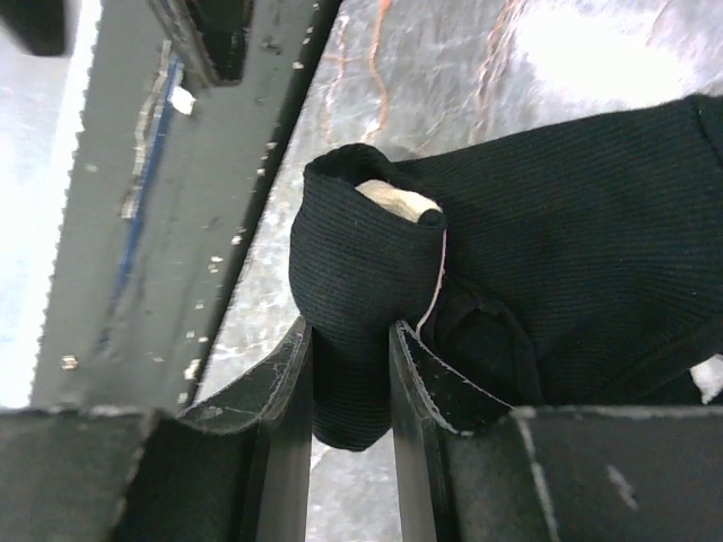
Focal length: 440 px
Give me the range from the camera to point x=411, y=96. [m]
0.154
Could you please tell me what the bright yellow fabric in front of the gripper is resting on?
The fabric is black, on a shiny grey surface.
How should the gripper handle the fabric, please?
Pinch it firmly and lift it slowly.
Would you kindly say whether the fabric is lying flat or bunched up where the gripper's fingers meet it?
It is bunched up between the gripper's fingers.
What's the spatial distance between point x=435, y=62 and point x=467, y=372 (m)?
0.103
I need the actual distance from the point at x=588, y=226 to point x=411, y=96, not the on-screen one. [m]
0.074
